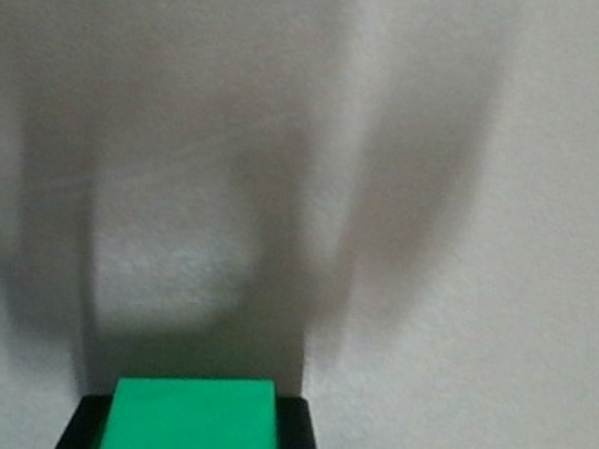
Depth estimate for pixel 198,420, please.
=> 13.7 cm
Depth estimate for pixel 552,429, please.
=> 17.6 cm
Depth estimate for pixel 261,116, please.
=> 14.5 cm
